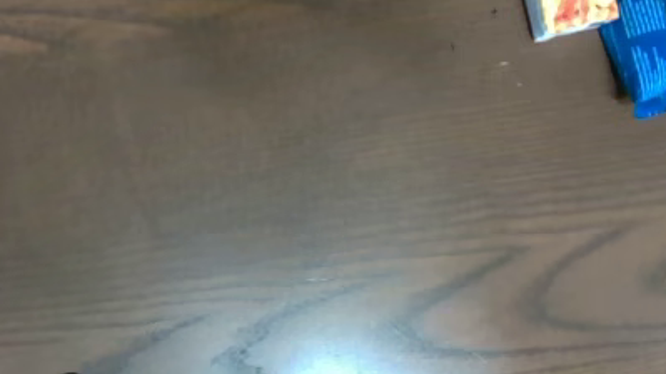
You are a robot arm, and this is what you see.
Estimate depth: the spot at pixel (374, 286). Tell me briefly. 36.0 centimeters or so.
Estimate depth: the spot at pixel (334, 184). Tell me briefly. 35.8 centimeters or so.
Estimate depth: the spot at pixel (279, 80). Tell me briefly. 35.6 centimeters or so.
Estimate depth: the spot at pixel (613, 9). Tell me briefly. 35.3 centimeters or so.
Estimate depth: the spot at pixel (109, 229). Tell me briefly. 34.3 centimeters or so.
Estimate depth: the spot at pixel (326, 9). Tell me briefly. 36.0 centimeters or so.
How far from the camera would you say the spot at pixel (65, 89) is? Tell me briefly. Roughly 34.2 centimeters from the viewpoint.
